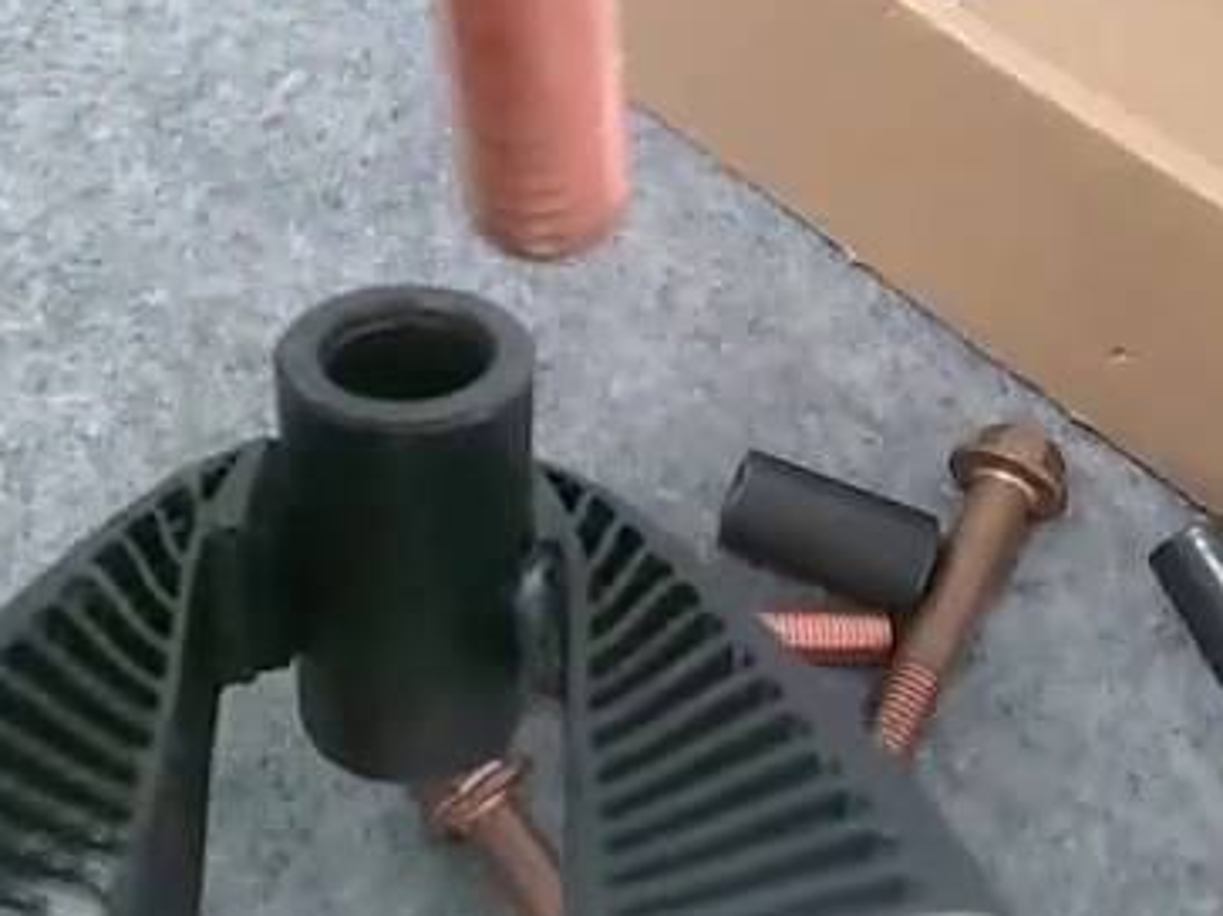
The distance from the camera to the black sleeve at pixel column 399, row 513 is 4.6 in.
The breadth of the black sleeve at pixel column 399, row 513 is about 0.9 in.
